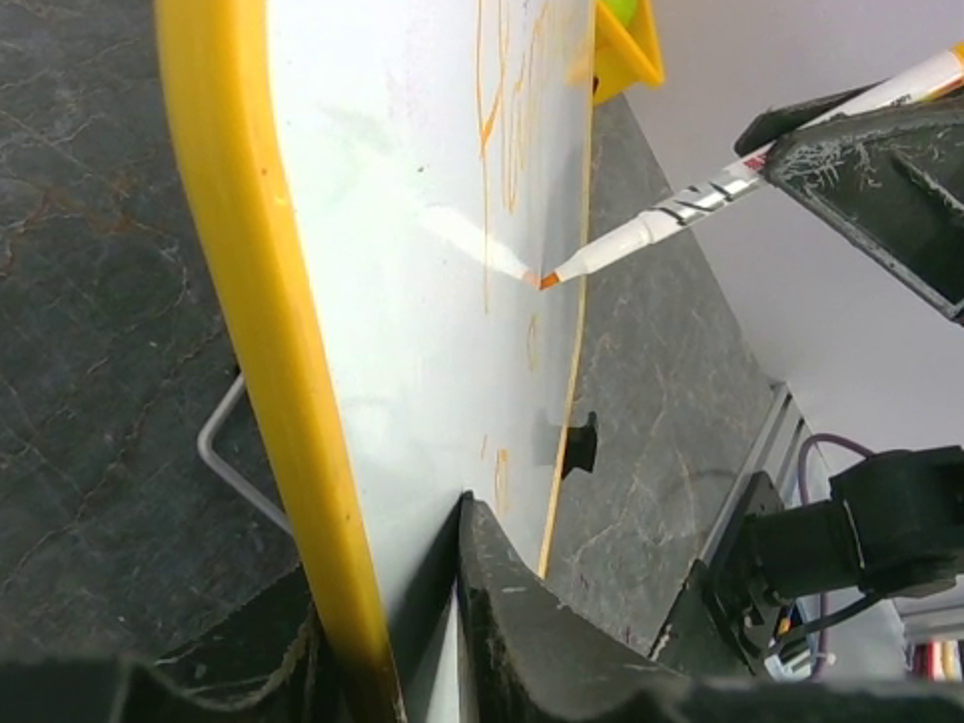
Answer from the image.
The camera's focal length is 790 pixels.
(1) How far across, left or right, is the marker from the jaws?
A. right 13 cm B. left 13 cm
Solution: A
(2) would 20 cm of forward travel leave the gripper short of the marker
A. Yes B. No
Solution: B
